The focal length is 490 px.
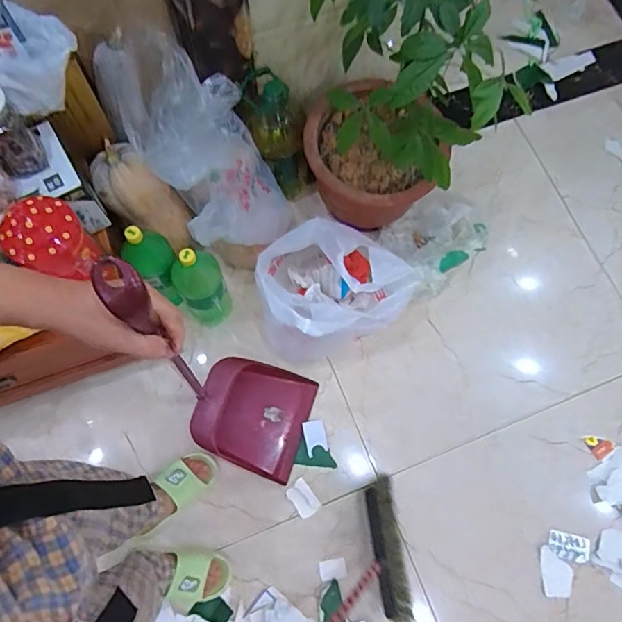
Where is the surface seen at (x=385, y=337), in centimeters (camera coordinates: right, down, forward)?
(19.2, 6.7, 126.2)

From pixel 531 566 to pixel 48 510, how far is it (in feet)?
3.54

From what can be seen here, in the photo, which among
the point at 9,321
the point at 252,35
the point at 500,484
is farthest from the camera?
the point at 500,484

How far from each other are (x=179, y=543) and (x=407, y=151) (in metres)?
0.94

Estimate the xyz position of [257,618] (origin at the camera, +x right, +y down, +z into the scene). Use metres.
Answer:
(-0.115, 0.656, 1.043)

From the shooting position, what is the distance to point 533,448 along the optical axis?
3.862 feet

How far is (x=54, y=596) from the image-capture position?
0.37 m

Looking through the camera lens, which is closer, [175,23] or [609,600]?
[175,23]

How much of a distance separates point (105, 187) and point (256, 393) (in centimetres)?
54.7

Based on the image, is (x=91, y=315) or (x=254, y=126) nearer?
(x=91, y=315)

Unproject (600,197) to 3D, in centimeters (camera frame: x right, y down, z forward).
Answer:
(82.0, -32.1, 138.8)

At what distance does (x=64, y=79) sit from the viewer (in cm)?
85.2

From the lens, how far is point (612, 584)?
1.08 metres

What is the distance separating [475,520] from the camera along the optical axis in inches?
44.45

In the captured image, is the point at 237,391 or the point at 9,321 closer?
the point at 9,321

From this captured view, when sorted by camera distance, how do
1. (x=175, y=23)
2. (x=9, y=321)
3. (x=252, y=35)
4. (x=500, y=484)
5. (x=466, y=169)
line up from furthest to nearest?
(x=466, y=169) > (x=500, y=484) > (x=252, y=35) > (x=175, y=23) > (x=9, y=321)

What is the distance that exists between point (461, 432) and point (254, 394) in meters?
0.51

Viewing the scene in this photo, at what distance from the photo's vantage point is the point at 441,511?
44.74 inches

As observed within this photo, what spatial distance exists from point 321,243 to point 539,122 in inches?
32.77

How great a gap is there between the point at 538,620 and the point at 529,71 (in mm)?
1492

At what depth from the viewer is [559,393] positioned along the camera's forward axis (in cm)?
122.5

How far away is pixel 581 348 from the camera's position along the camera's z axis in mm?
1261

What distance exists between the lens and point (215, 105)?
103.6 centimetres
